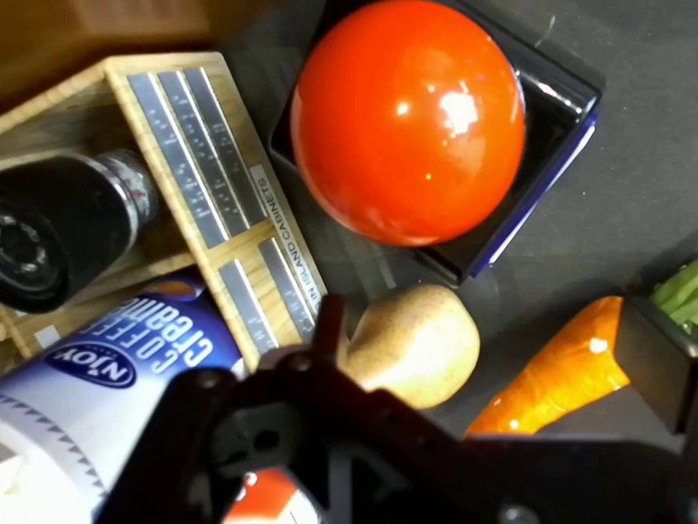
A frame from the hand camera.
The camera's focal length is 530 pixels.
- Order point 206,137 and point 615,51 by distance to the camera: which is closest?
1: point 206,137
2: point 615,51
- 2
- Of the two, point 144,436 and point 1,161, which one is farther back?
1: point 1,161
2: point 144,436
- 1
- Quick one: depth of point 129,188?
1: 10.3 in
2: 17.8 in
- 1
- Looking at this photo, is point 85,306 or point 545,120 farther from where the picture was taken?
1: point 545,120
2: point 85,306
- 2
